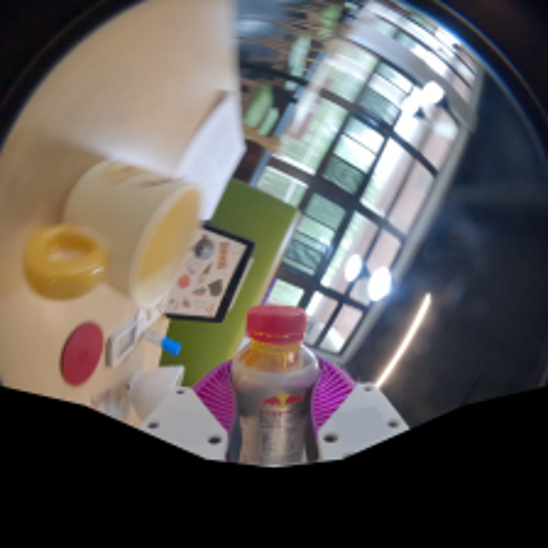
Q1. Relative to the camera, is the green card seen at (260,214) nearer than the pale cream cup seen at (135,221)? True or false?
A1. false

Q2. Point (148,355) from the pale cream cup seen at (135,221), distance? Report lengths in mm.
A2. Close to 462 millimeters.

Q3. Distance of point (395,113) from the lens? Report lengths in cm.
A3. Approximately 213.2 centimeters.

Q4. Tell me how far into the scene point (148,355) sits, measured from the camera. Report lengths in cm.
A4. Around 41.5 centimeters.

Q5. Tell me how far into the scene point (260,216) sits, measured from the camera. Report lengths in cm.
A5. Around 107.2 centimeters.

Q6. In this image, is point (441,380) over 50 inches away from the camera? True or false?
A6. true

